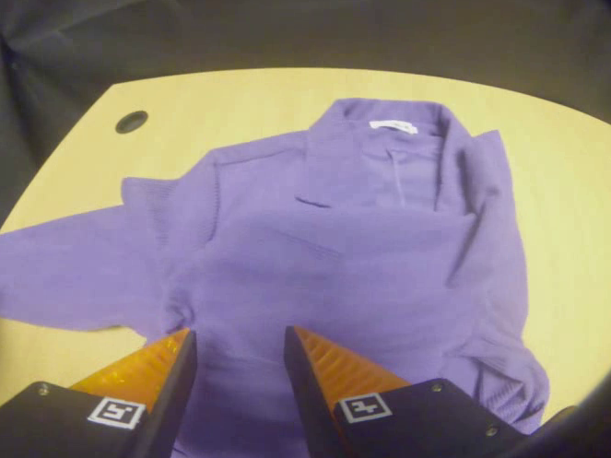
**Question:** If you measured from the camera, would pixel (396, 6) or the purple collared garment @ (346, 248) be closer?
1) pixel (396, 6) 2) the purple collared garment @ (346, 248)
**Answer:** 2

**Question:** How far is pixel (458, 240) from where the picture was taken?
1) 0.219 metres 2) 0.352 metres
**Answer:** 1

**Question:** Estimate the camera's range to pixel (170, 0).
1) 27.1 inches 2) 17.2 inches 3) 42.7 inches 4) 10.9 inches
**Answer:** 4

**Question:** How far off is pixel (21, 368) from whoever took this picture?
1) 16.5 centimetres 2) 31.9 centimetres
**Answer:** 1

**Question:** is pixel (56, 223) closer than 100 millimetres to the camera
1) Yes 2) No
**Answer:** 2

